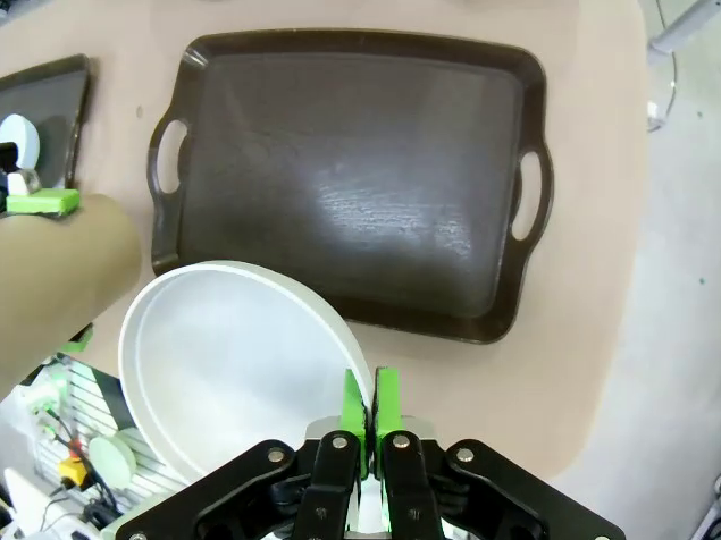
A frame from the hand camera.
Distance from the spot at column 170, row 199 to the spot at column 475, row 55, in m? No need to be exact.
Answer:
It comes to 0.36 m.
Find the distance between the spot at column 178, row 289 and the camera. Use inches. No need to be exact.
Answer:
I'd say 6 in.
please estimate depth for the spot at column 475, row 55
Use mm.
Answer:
Estimated at 356 mm.
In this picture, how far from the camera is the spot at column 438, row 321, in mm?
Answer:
The depth is 394 mm.
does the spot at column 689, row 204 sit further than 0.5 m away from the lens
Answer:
yes
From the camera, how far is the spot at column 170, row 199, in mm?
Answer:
The camera is 434 mm from the spot at column 170, row 199.
